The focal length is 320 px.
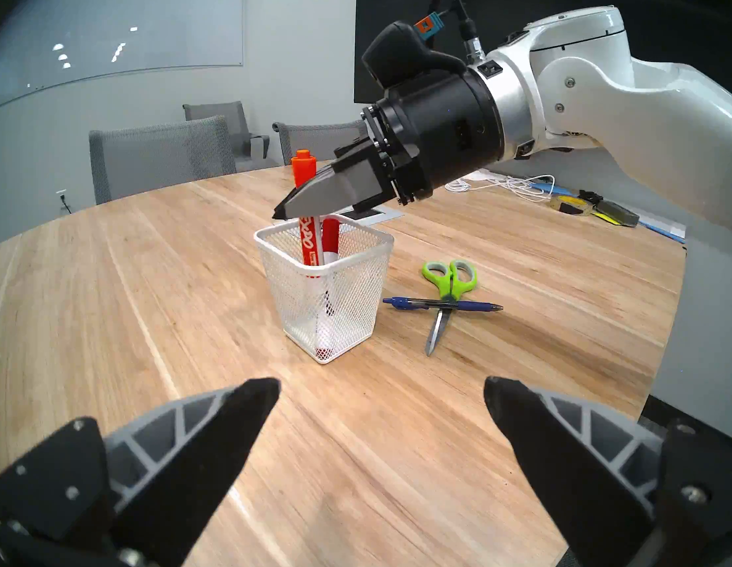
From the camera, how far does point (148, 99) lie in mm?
2006

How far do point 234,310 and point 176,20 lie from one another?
8.687 ft

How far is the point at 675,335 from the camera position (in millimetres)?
917

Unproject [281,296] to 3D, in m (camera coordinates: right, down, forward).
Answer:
(-0.076, 0.011, 0.289)

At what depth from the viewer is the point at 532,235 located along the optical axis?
2.036ft

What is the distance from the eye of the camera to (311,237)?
0.263 m

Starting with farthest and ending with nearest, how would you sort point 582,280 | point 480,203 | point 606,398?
point 480,203, point 582,280, point 606,398

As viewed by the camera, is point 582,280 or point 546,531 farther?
point 582,280

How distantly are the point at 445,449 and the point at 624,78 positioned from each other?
292 millimetres

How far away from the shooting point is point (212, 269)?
1.497ft

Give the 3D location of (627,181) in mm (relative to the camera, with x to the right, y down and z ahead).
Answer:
(840, -335, 900)

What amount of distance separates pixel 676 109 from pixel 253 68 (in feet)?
9.125

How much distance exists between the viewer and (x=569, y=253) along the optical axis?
1.810 ft

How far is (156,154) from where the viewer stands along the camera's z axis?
985 mm

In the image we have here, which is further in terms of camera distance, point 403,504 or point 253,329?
point 253,329

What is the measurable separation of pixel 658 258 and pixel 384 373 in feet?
2.180

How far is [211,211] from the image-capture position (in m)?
0.676

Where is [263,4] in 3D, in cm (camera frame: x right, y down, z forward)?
(-70.9, -189.5, 192.3)

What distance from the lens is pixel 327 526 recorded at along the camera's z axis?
0.178m

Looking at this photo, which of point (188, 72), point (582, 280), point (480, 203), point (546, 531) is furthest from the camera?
point (188, 72)

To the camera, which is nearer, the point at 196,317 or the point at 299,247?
the point at 299,247

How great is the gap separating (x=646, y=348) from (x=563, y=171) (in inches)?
36.96

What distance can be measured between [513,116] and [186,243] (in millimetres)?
522
